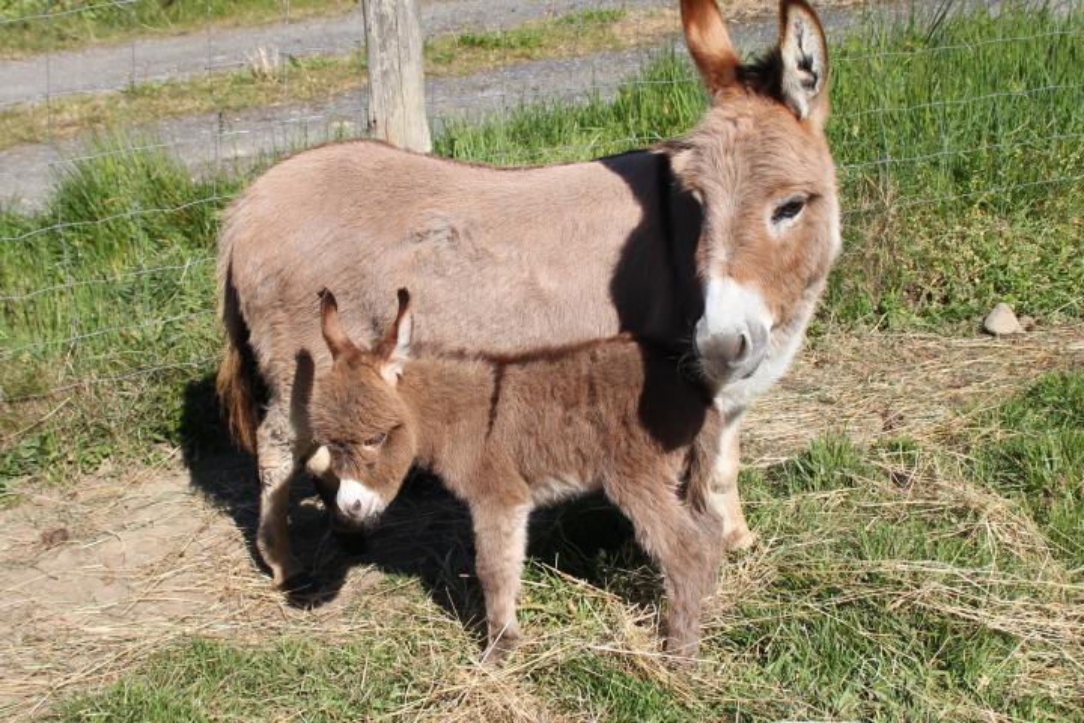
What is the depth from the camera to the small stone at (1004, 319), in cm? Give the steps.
Opposite edges: (983, 326), (1023, 326)
Physical size parallel to the image plane ≈ 19.2 cm
Size in the image = 1023 - 983 = 40 px
Focal length ≈ 1130 px
Distance = focal length * physical size / size in the image = 1130 * 19.2 / 40 = 542.4 cm
